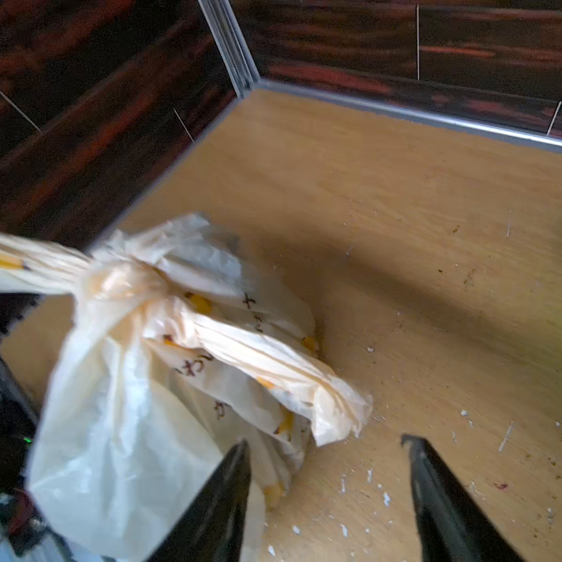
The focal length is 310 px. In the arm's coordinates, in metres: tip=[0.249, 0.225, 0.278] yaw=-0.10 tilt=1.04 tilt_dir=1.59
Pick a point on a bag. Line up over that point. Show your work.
Bag: at (136, 396)
Spot straight below the gripper: (382, 484)
Offset right in the picture ~ -0.103 m
Offset up in the picture ~ 0.028 m
Picture right, in the arm's axes = (cos(yaw), sin(yaw)) = (cos(-0.10), sin(-0.10)) = (0.995, -0.100)
Picture up, in the arm's axes = (-sin(yaw), cos(yaw)) = (0.100, 0.995)
Move = offset right * picture right + offset up * picture up = -0.103 * (0.995, -0.100) + 0.028 * (0.100, 0.995) = (-0.100, 0.038) m
Goal = tip + move = (0.249, 0.225) + (-0.100, 0.038) = (0.149, 0.263) m
Distance to move = sqrt((-0.100)**2 + 0.038**2) = 0.107 m
Lined up already (within 0.02 m)? 0.107 >= 0.02, so no
